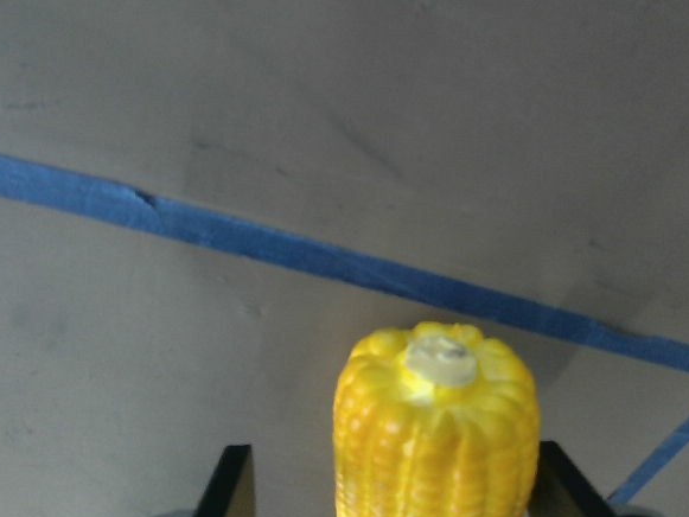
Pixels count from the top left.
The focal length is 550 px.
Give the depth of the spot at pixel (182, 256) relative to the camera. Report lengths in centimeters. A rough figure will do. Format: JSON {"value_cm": 14}
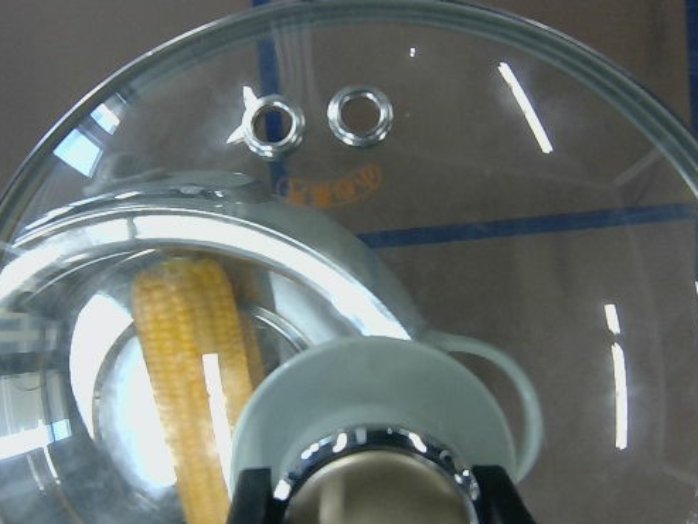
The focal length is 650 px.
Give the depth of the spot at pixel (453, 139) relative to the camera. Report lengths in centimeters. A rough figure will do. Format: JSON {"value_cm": 35}
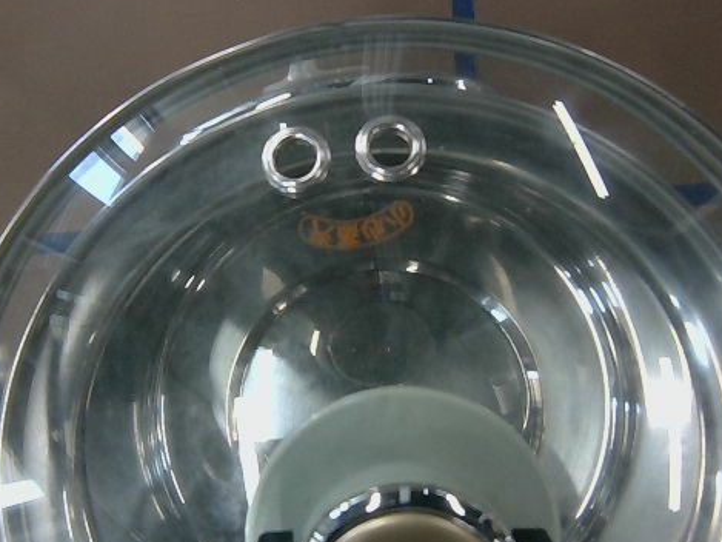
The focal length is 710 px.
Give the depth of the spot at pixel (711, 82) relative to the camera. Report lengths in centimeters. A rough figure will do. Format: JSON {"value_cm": 33}
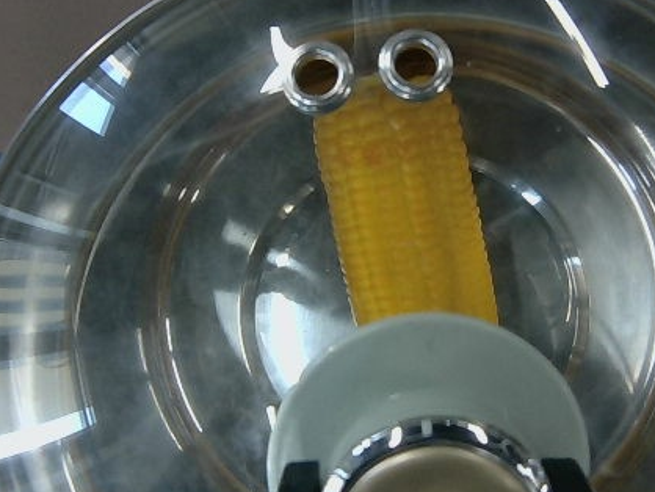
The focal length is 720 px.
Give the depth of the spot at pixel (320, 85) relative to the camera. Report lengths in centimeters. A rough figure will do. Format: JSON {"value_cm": 20}
